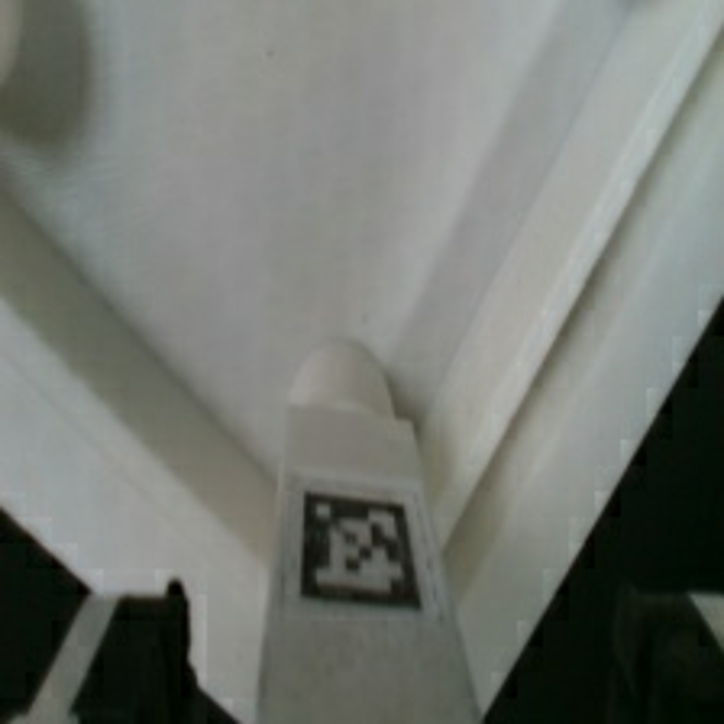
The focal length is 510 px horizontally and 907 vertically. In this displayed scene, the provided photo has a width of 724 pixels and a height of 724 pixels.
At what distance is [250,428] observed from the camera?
0.479ft

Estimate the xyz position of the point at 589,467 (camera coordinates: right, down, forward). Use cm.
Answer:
(5.5, 1.5, 12.7)

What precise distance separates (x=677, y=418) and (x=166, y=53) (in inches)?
6.32

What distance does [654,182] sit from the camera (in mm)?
118

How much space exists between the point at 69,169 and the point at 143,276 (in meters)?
0.02

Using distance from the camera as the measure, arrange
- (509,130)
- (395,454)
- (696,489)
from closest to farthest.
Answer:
1. (395,454)
2. (509,130)
3. (696,489)

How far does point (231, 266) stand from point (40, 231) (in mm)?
46

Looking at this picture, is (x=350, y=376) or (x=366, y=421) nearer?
(x=366, y=421)

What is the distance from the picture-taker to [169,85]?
0.13 metres

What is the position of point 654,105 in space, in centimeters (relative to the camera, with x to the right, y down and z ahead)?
(6.5, -3.2, 11.6)

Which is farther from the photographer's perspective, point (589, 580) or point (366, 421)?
point (589, 580)

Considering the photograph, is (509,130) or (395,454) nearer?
(395,454)

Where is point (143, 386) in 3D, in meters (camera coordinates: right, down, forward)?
(-0.056, 0.004, 0.128)

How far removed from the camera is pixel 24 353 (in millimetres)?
111

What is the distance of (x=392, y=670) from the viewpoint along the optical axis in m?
0.08

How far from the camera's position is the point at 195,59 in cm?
12.8

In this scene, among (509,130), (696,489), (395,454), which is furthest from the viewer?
(696,489)

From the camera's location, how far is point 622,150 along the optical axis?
0.12 meters

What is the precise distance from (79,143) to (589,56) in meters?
0.13

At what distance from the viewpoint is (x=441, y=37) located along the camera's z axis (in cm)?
13.3

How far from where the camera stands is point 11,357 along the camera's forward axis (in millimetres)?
111

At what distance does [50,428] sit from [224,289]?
0.04 meters

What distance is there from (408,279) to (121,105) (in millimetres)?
78
